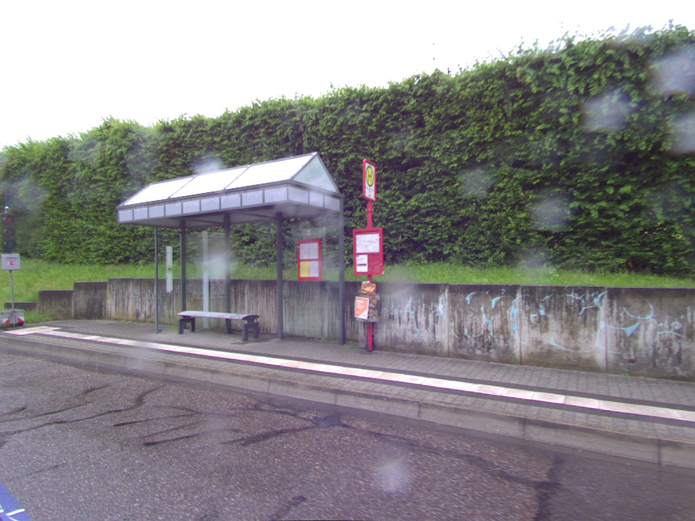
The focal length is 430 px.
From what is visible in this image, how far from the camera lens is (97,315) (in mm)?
11412

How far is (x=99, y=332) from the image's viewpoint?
9.43m

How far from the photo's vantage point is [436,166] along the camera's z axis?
8717 mm

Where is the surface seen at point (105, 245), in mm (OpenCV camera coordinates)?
(-7766, -454, 13474)

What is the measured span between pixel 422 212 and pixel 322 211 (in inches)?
92.0

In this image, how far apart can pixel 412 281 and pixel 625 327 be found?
117 inches

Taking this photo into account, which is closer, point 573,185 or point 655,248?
point 655,248

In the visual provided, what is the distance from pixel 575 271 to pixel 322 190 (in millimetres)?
4415

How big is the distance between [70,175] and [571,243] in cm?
1448

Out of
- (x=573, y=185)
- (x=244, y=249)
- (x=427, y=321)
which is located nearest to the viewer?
(x=427, y=321)

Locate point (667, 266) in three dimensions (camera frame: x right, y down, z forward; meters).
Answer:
(5.08, 0.09, 7.20)

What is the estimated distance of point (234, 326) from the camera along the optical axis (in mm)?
9172

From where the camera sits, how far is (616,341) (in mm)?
5565

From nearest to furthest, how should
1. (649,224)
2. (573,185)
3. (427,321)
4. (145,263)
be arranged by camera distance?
(427,321)
(649,224)
(573,185)
(145,263)

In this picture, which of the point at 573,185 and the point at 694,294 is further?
the point at 573,185

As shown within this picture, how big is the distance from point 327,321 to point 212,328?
2.94 m

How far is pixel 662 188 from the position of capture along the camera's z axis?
23.6 ft

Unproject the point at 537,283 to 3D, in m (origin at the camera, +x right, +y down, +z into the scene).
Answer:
(2.85, 0.33, 6.68)

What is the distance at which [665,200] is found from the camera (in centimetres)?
709

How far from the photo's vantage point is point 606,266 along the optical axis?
7.33 meters

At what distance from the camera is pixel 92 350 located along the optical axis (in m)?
13.4

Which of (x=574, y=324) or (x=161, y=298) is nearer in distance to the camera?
(x=574, y=324)

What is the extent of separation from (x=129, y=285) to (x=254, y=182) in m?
6.22
